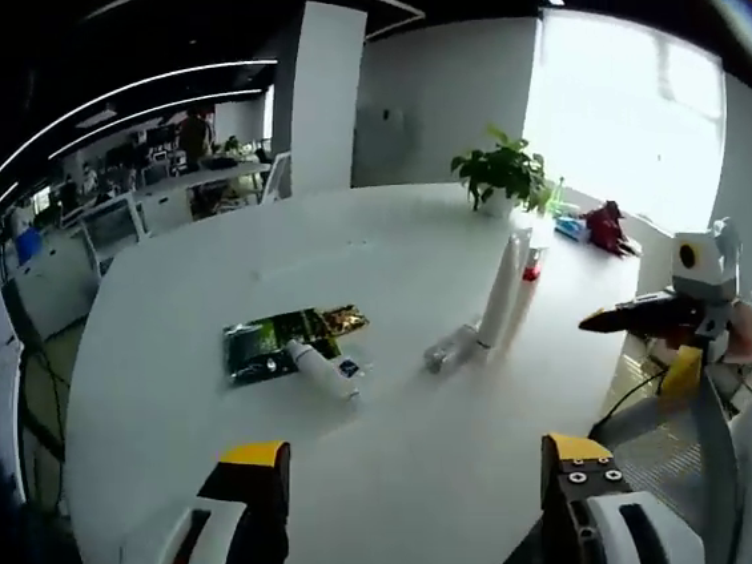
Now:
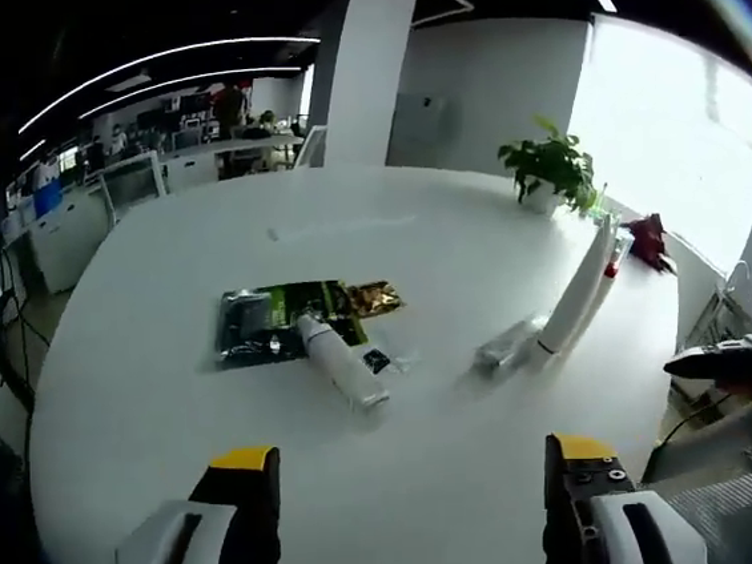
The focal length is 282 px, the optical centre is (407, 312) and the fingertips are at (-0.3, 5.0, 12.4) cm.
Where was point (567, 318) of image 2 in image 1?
[495, 319]
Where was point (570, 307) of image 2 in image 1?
[496, 310]
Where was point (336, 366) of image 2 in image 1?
[320, 376]
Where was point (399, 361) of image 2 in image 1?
[366, 366]
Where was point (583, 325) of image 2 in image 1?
[513, 323]
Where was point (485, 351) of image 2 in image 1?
[432, 352]
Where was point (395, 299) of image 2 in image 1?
[361, 319]
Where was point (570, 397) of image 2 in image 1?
[511, 382]
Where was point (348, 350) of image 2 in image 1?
[327, 363]
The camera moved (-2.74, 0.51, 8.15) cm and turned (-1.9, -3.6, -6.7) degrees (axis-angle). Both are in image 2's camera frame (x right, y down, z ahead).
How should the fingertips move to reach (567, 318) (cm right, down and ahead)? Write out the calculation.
Same point in image 1: (495, 319)
Lens distortion: too large to triangulate
Depth by eye ≈ 23.7 cm
Right of the camera ≈ 15.2 cm
Down from the camera ≈ 0.6 cm
Offset = (right, down, depth) - fingertips = (15.2, 0.6, 23.7) - (-0.3, 5.0, 12.4) = (15.5, -4.4, 11.3) cm
Between the fingers? no
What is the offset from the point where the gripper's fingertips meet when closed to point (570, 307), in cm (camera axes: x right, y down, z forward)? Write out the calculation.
Same point in image 1: (496, 310)
Lens distortion: too large to triangulate
Depth by eye ≈ 23.1 cm
Right of the camera ≈ 15.1 cm
Down from the camera ≈ -0.4 cm
Offset = (right, down, depth) - fingertips = (15.1, -0.4, 23.1) - (-0.3, 5.0, 12.4) = (15.4, -5.4, 10.7) cm
Between the fingers? no
